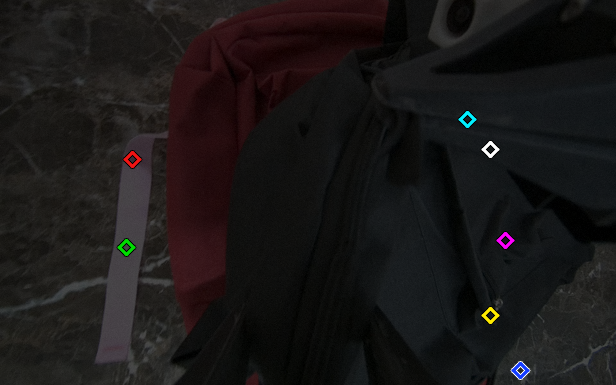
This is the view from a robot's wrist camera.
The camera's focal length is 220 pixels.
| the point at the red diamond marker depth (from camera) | 23 cm |
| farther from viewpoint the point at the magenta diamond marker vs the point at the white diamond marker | the point at the magenta diamond marker |
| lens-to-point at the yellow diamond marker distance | 19 cm |
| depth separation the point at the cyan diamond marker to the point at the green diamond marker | 16 cm |
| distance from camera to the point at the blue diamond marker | 35 cm |
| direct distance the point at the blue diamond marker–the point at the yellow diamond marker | 30 cm |
